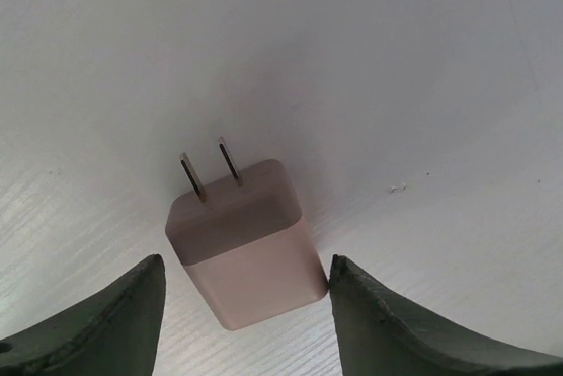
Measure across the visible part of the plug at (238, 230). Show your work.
Physical size ≈ 4.0 cm
Edge pixels: (177, 256), (300, 206)
Size in the image = sqrt((300 - 177)^2 + (256 - 206)^2) = 133 px
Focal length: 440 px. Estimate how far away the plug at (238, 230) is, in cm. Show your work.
Distance from the camera = focal length * physical size / size in the image = 440 * 4.0 / 133 = 13.2 cm
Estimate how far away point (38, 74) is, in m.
0.134
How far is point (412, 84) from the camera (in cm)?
13.9
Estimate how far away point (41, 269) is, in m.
0.163
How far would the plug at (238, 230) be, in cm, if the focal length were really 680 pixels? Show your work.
Distance from the camera = focal length * physical size / size in the image = 680 * 4.0 / 133 = 20.5 cm
